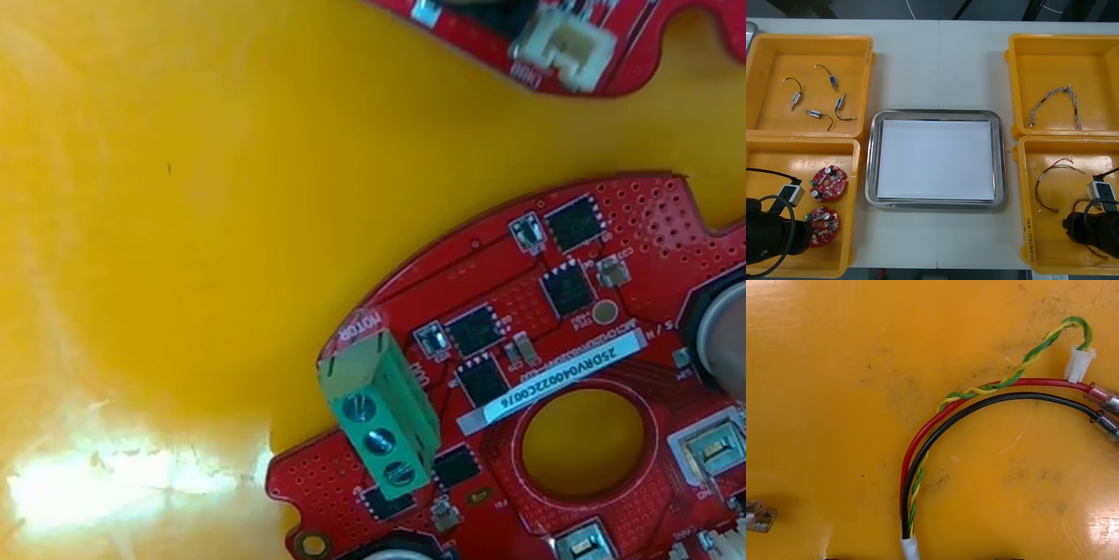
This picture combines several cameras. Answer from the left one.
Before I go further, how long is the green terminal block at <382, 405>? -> In real life, the green terminal block at <382, 405> is about 0.020 m long.
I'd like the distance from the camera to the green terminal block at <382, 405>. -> The green terminal block at <382, 405> is at a depth of 0.086 m.
